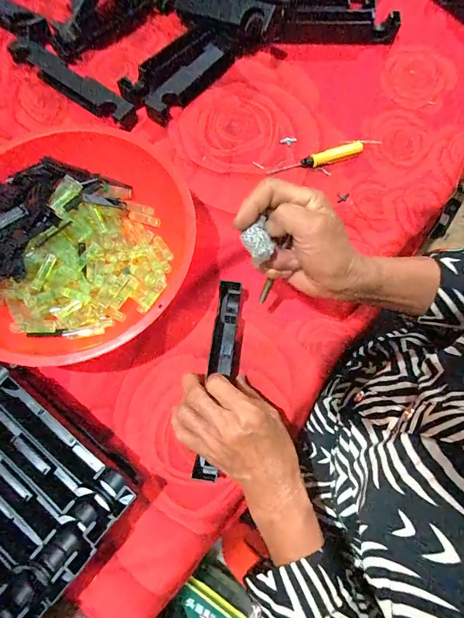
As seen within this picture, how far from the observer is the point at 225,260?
0.412m

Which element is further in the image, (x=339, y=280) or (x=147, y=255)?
(x=147, y=255)

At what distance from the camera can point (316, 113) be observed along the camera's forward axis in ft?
1.626

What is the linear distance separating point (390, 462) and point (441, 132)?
451 millimetres

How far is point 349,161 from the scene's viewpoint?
18.23 inches

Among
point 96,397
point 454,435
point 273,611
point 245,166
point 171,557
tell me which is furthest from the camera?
point 245,166

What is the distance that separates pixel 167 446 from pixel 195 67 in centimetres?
47.3

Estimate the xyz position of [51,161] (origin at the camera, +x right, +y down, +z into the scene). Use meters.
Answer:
(-0.195, -0.159, 0.389)

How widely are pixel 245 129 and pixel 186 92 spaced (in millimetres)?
94

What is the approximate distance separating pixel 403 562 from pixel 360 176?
0.416 metres

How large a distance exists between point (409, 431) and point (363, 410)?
3.03 inches

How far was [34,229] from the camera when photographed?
37.3cm

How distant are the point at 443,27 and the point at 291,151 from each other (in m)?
0.321

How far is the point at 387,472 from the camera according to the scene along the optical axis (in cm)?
23.1

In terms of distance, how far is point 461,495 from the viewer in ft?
0.598

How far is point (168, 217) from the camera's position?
0.382 m

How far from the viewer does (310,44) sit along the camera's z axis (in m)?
0.530

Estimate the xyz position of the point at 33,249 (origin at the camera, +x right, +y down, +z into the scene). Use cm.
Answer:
(-20.7, -6.2, 37.0)

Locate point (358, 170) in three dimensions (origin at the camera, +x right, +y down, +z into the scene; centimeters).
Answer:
(16.2, -17.7, 46.4)

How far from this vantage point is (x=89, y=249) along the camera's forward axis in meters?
0.389

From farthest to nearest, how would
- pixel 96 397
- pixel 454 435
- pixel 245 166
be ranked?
pixel 245 166
pixel 96 397
pixel 454 435

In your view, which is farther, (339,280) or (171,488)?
(171,488)

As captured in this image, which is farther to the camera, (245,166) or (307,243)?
(245,166)
